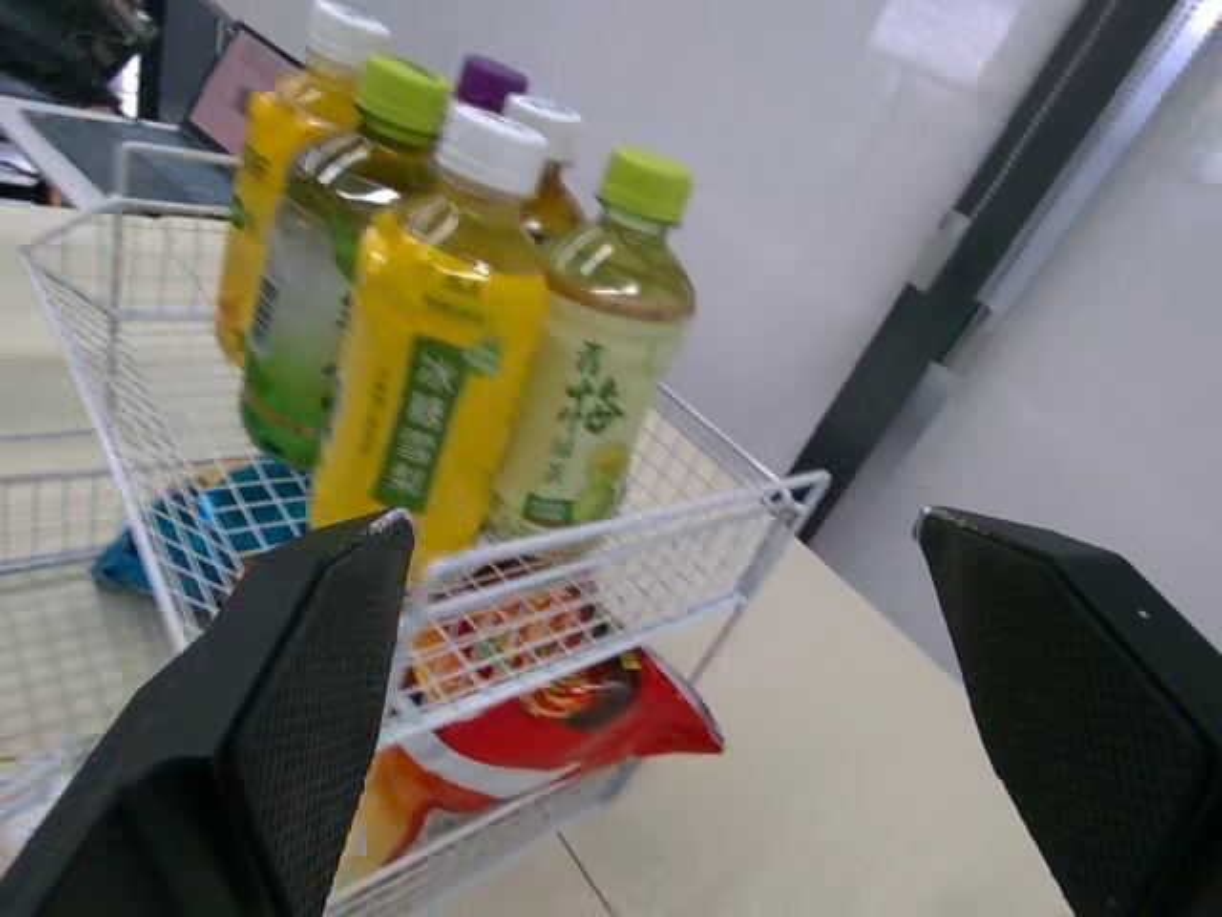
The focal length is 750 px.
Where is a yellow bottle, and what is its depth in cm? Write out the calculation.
Pixel: (430, 383)
Endpoints: (350, 322), (533, 360)
Span in the image = √((533 − 350)² + (360 − 322)²) = 187 px
Real span ≈ 6.1 cm
Distance = focal length × real span / span in the image = 750 × 6.1 / 187 = 24.5 cm
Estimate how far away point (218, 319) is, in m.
0.337
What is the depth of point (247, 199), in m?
0.304
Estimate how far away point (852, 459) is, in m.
0.794
